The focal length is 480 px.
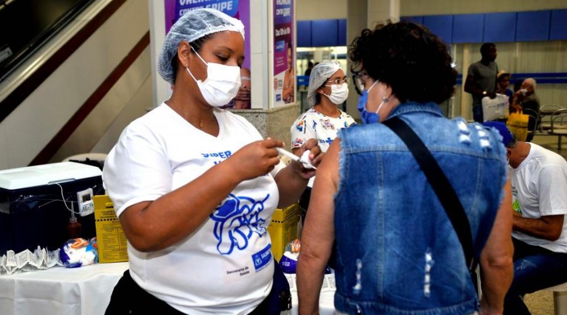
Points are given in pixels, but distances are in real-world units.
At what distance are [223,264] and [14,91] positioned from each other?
438 centimetres

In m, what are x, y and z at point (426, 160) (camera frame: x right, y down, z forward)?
(0.36, 0.01, 1.22)

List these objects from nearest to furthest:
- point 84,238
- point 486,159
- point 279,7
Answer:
point 486,159, point 84,238, point 279,7

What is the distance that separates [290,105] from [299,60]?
1082 centimetres

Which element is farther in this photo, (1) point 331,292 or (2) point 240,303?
(1) point 331,292

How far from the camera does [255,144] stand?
135 centimetres

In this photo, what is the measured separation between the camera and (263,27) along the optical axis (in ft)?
13.9

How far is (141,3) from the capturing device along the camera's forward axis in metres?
6.68

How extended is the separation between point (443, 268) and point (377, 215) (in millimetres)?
233

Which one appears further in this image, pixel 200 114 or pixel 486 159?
pixel 200 114

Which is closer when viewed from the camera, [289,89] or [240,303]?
[240,303]

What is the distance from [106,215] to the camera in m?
2.35

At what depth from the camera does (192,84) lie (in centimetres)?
156

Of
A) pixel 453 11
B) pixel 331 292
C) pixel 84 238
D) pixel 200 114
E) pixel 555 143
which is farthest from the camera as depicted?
pixel 453 11

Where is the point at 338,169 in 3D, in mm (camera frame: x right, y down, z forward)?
(147, 31, 1280)

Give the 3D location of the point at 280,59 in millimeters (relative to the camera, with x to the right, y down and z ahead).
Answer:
(-27, -922, 4523)

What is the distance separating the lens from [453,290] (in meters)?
1.29

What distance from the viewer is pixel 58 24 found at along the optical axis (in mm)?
5602

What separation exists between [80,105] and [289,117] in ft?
8.74

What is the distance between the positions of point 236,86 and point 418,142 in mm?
694

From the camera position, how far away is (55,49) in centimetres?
535

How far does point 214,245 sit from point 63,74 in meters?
4.79

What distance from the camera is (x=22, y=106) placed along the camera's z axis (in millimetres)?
4957
